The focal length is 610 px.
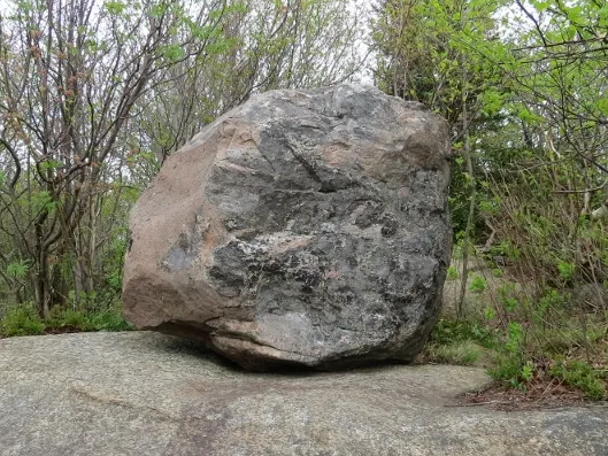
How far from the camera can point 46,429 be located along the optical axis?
3943 mm

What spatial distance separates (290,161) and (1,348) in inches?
118

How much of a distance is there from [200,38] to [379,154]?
3121mm

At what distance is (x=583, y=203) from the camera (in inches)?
252

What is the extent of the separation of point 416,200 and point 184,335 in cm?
246

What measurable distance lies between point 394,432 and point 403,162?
8.75 feet

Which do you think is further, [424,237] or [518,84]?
[424,237]

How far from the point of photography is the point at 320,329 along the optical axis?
201 inches

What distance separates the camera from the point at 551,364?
461 centimetres

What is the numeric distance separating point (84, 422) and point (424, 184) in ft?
11.6

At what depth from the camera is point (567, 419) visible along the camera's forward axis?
12.5 feet

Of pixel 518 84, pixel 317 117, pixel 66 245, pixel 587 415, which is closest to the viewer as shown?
pixel 587 415

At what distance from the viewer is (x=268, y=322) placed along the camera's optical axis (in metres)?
5.02

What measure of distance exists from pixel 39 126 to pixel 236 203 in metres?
4.03

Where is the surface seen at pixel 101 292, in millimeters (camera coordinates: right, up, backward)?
(-2704, -859, -8191)

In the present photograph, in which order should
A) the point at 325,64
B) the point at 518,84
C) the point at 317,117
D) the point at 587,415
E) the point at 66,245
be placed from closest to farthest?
1. the point at 587,415
2. the point at 518,84
3. the point at 317,117
4. the point at 66,245
5. the point at 325,64

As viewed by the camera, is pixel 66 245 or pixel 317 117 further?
pixel 66 245

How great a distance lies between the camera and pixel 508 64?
16.0 feet

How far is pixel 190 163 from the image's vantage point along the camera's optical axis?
564 centimetres

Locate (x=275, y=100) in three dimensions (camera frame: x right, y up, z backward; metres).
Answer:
(-0.27, 1.18, -5.63)

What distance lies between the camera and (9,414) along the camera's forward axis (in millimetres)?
4137

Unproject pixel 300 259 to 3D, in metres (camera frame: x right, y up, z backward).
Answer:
(-0.03, -0.26, -5.17)
